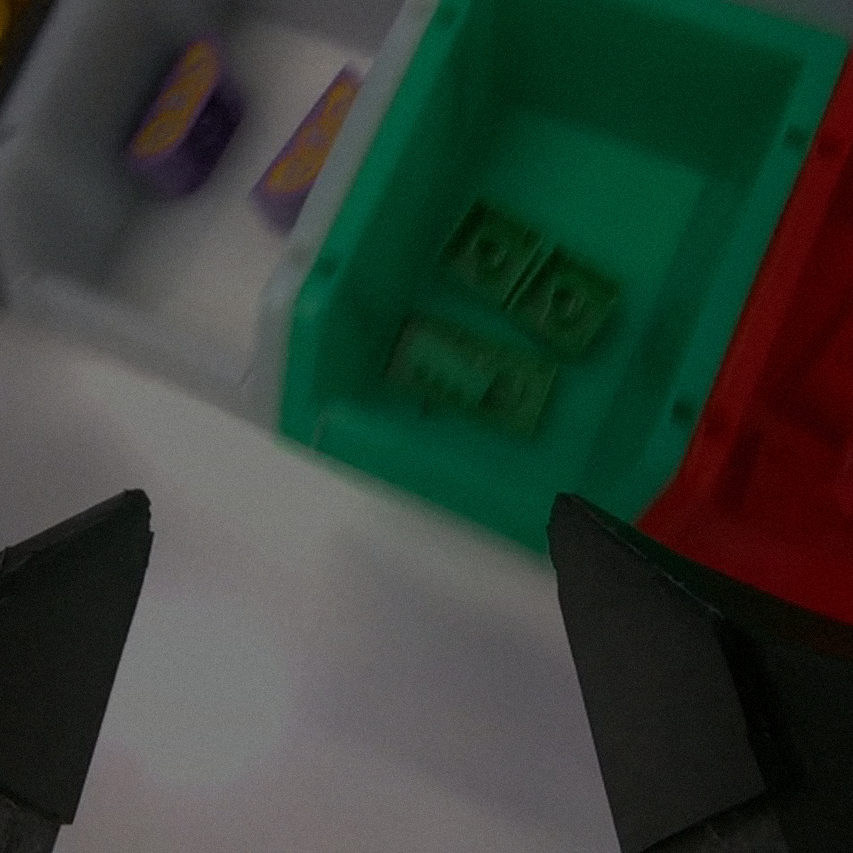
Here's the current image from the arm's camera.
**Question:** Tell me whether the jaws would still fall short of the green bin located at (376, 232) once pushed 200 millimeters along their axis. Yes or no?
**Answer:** no

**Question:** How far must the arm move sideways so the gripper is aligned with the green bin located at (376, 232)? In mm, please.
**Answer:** right: 6 millimeters

